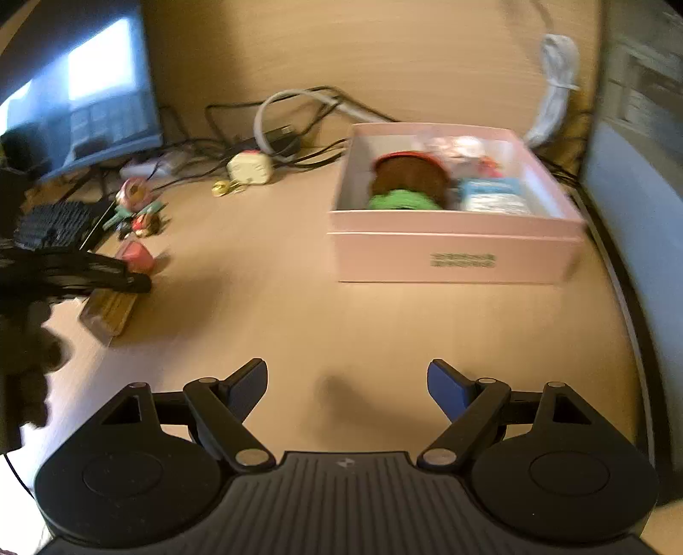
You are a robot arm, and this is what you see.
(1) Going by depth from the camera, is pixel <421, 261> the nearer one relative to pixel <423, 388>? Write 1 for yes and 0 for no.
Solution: 0
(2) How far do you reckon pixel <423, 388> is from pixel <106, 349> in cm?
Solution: 27.4 cm
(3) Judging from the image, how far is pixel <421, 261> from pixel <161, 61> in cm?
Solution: 55.4 cm
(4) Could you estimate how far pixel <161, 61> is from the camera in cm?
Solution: 37.6 cm
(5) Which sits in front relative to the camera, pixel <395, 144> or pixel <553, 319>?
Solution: Pixel <553, 319>
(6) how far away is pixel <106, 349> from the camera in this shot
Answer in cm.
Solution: 23.0 cm
